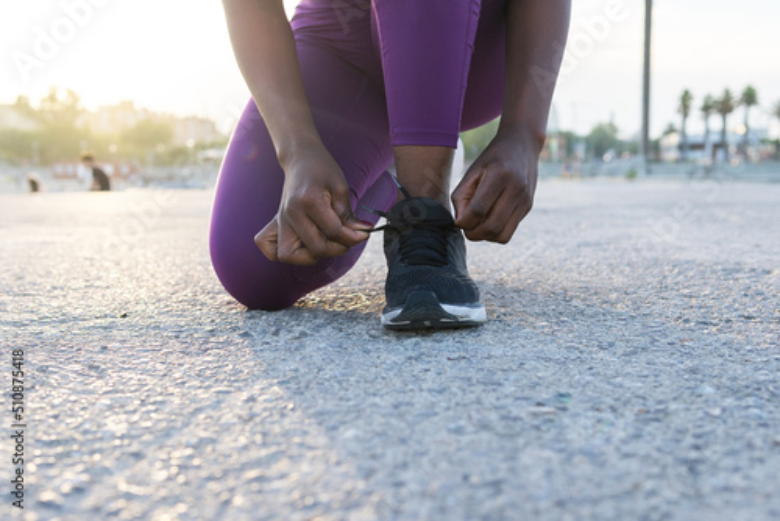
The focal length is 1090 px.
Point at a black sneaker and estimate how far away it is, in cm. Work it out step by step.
Pixel: (426, 270)
Opposite edges: (404, 191), (442, 328)
Apparent span = √((442 - 404)² + (328 - 191)²) = 142 px
Real span ≈ 13.9 cm
Depth = focal length × real span / apparent span = 1090 × 13.9 / 142 = 106.7 cm
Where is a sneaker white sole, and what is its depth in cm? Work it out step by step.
Pixel: (432, 314)
Opposite edges: (382, 314), (485, 314)
Apparent span = 485 - 382 = 103 px
Real span ≈ 9.7 cm
Depth = focal length × real span / apparent span = 1090 × 9.7 / 103 = 102.7 cm
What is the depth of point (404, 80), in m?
1.09
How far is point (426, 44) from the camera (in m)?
1.08
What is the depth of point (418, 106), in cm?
108.1
